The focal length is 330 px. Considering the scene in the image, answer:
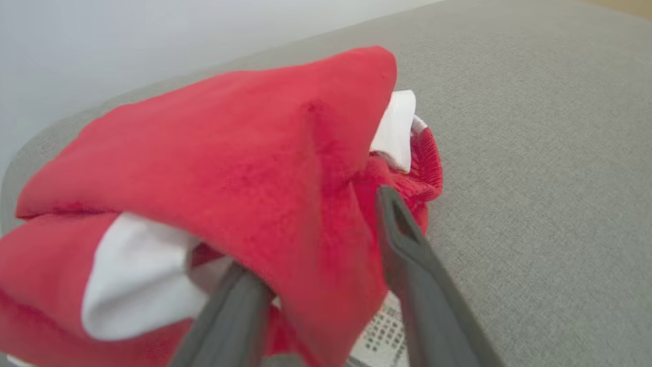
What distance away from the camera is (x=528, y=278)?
196 millimetres

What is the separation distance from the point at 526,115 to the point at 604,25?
36.3 centimetres

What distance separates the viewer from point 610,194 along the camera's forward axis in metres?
0.251

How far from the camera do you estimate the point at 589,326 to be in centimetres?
18.0

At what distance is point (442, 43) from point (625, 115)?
0.207 metres

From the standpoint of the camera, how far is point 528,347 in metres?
0.169

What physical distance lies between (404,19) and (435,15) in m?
0.058

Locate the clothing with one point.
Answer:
(237,168)

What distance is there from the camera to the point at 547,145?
0.284 meters

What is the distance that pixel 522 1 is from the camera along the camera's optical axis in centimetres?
56.0

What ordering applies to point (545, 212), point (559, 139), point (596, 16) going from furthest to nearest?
point (596, 16)
point (559, 139)
point (545, 212)

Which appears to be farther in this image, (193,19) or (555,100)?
(193,19)

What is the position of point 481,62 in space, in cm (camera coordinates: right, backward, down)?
(18.0, -38.3, -14.0)

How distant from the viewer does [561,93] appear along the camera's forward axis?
346 millimetres

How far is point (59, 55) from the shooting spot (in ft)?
1.595

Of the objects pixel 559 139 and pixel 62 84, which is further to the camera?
pixel 62 84

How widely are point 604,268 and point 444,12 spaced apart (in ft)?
1.381

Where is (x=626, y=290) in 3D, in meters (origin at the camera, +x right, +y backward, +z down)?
(0.183, -0.197, 0.065)
